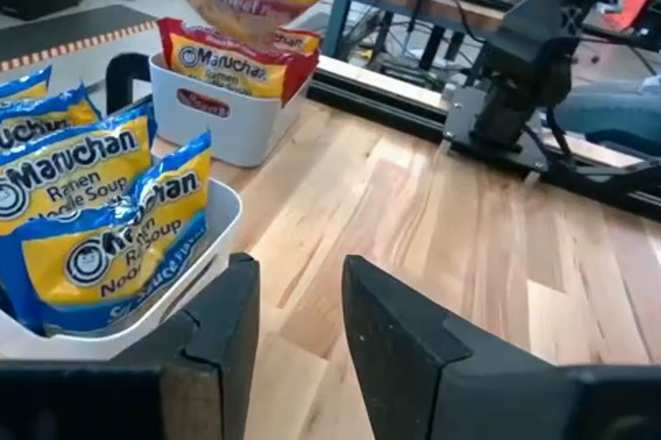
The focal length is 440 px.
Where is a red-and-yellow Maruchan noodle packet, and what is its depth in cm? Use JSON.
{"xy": [260, 74], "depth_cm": 42.1}
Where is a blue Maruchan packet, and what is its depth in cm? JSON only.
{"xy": [89, 267], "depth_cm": 20.3}
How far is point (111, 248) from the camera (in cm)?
20.8
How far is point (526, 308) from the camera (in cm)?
36.3
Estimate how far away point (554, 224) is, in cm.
46.9
